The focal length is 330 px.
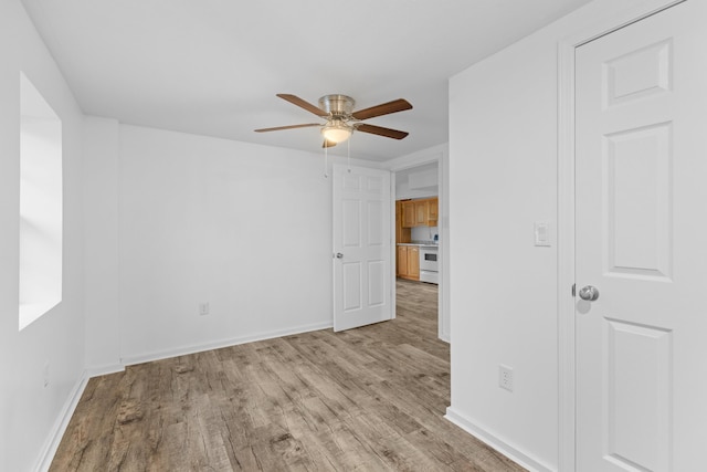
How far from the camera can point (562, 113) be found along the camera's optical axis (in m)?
1.58

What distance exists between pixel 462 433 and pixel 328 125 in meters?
2.26

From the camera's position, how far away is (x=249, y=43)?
181 centimetres

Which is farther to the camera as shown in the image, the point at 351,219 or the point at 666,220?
the point at 351,219

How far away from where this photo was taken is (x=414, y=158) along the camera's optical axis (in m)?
4.33

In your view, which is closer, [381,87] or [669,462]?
[669,462]

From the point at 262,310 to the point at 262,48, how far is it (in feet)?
9.34

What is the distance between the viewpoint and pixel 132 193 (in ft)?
10.4

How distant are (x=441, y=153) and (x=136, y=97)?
3.08 meters

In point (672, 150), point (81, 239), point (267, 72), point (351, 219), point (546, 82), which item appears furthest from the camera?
point (351, 219)

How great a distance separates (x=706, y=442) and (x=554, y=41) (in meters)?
1.80

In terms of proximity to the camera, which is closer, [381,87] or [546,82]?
[546,82]

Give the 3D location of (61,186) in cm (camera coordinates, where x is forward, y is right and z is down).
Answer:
(221, -198, -34)

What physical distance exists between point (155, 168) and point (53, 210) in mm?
1174

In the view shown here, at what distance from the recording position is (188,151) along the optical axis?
341 cm

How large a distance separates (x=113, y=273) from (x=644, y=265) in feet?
12.4

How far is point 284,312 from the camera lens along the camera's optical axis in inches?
158

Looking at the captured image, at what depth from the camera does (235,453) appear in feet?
6.05

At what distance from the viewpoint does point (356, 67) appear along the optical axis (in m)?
2.07

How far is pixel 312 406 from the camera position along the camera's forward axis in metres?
2.35

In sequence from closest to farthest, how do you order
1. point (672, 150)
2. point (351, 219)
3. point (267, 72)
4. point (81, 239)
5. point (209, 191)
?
point (672, 150), point (267, 72), point (81, 239), point (209, 191), point (351, 219)

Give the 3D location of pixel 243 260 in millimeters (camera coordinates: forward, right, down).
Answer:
(3748, -1260, 279)

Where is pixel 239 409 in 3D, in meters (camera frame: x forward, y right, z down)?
(2.31, -0.81, 1.23)
